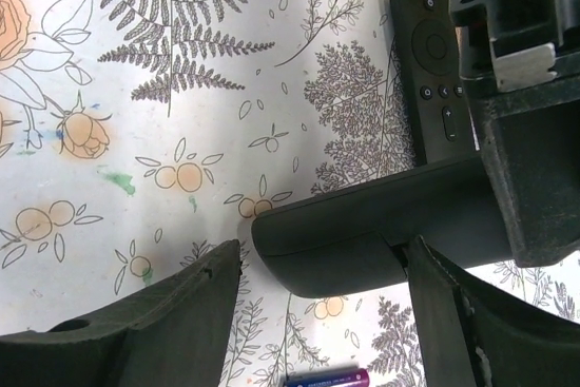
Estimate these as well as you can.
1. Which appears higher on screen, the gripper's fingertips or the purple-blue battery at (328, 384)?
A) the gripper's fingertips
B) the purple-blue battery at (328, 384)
A
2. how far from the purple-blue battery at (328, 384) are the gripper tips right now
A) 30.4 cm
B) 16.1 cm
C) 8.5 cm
C
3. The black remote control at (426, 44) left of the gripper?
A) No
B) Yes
A
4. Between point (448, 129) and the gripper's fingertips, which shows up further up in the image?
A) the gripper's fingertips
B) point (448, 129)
B
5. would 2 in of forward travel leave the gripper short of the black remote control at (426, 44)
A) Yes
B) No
A
